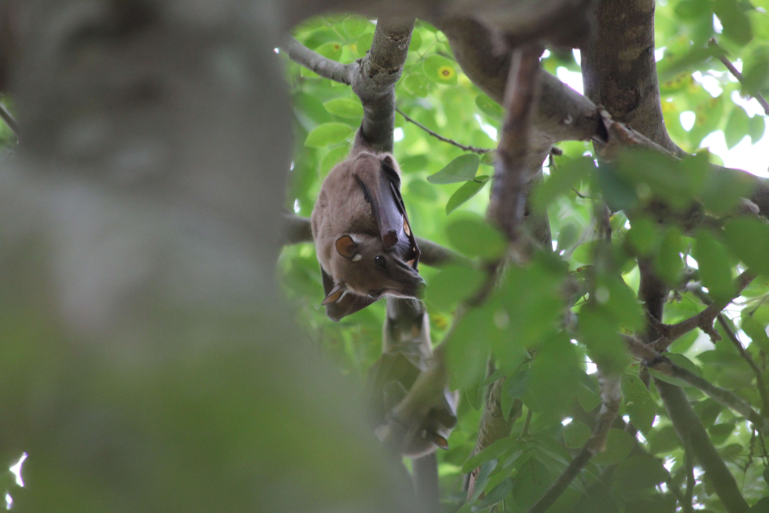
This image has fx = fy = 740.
Prompt: Any idea how wide the bat at column 364, row 233 is?
Response: 9.0 centimeters wide.

Prompt: Guess the length of the bat at column 364, row 233.
Response: It measures roughly 16.0 centimeters.

Prompt: What's the range from the camera to the bat at column 364, row 233?
Response: The bat at column 364, row 233 sits about 68.3 centimeters away.

